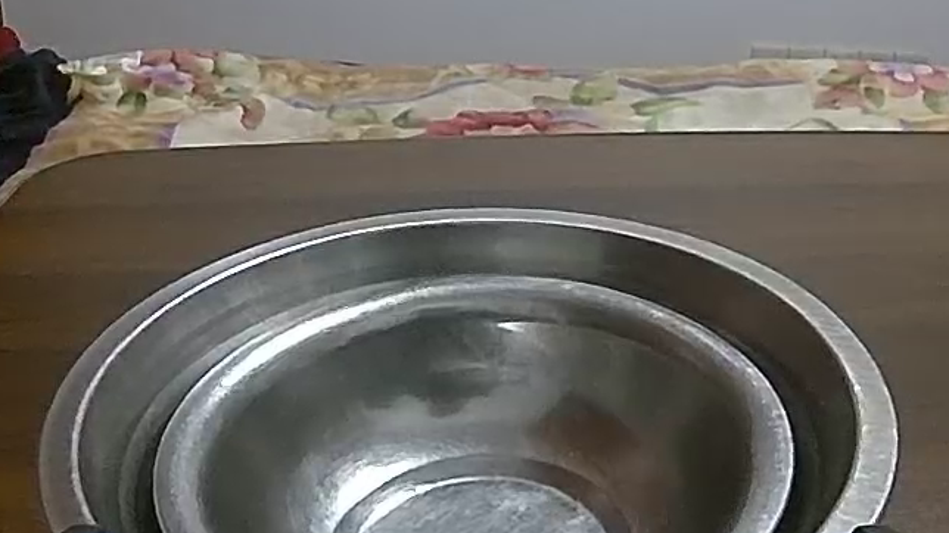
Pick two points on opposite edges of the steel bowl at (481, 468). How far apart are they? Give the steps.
True span ≈ 12.8 cm
Opposite edges: (153, 471), (792, 471)
Apparent span = 792 - 153 = 639 px
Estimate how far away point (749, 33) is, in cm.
223.5
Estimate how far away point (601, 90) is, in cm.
150.0
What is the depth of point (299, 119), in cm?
140.8
